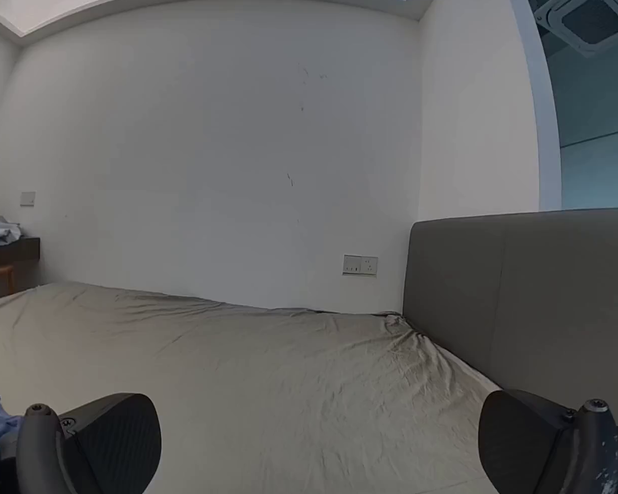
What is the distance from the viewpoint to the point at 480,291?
0.763 meters

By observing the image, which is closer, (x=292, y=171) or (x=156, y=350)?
(x=156, y=350)

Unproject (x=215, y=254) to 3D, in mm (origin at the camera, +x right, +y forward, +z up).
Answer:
(-465, 1377, -37)

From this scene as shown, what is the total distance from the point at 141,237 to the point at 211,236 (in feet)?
1.312

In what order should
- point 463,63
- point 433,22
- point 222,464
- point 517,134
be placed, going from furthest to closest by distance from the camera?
1. point 433,22
2. point 463,63
3. point 517,134
4. point 222,464

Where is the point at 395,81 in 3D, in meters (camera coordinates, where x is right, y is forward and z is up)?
(0.474, 1.392, 0.937)

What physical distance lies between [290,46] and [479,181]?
1.233m

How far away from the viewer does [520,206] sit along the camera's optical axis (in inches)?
26.89

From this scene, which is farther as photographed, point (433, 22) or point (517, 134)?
point (433, 22)

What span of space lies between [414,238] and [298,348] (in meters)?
0.786

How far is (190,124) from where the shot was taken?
1.343m

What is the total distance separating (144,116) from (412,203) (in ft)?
5.066

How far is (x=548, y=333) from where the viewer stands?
18.44 inches

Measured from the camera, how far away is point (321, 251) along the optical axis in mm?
1407

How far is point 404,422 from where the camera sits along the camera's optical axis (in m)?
0.522

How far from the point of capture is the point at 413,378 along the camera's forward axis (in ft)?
2.408

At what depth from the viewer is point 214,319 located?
110.9 cm

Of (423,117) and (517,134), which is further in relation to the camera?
(423,117)

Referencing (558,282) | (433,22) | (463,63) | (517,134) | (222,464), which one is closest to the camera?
(222,464)

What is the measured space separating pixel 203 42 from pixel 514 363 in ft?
6.646

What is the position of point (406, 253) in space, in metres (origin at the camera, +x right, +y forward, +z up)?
(0.504, 1.423, -0.031)

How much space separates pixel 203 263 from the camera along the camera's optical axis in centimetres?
137.4

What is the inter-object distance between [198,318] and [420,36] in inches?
78.50
